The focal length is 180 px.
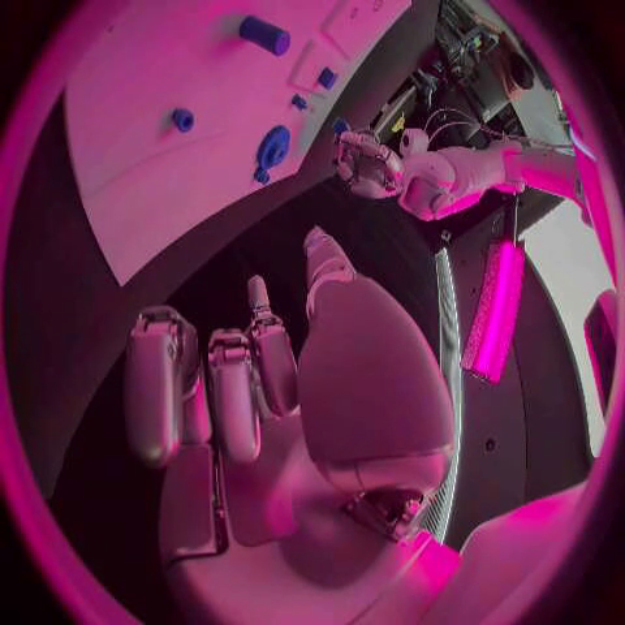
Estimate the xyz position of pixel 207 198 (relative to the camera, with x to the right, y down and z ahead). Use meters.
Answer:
(-0.131, -0.119, 0.189)

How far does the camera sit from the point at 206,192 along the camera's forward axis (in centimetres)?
17.9

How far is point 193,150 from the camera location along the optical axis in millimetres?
118

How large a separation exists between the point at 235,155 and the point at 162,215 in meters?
0.105

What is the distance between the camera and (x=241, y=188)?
24.0 cm

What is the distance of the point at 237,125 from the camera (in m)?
0.140

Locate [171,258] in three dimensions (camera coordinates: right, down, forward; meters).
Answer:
(-0.197, -0.062, 0.203)

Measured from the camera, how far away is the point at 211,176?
16.7cm

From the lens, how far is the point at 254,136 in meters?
0.174

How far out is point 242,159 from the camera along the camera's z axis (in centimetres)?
19.2

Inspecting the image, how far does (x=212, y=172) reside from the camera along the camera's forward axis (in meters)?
0.164

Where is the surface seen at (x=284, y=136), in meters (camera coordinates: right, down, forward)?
(-0.035, -0.208, 0.207)

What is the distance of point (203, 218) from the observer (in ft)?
0.683
